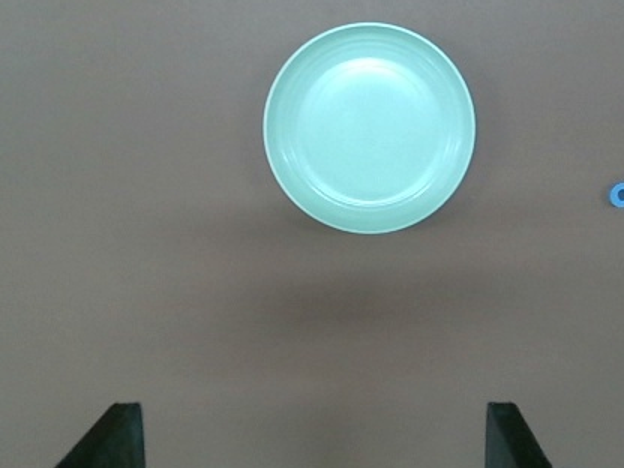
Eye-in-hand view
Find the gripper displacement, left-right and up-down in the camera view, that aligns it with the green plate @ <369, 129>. Right: 1.0 inches and up: 3.6 inches.
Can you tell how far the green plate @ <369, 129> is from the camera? 22.1 inches.
